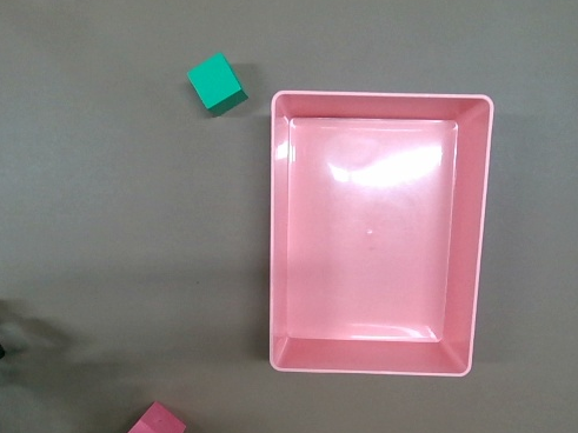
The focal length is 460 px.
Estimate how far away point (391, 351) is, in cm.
60.5
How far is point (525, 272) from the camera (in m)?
0.62
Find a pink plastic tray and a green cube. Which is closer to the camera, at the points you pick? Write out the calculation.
Pink plastic tray: at (379, 175), depth ~ 59.9 cm
Green cube: at (217, 85), depth ~ 53.8 cm
Comparison: 53.8 < 59.9
Closer to the camera: green cube
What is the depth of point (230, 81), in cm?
53.7
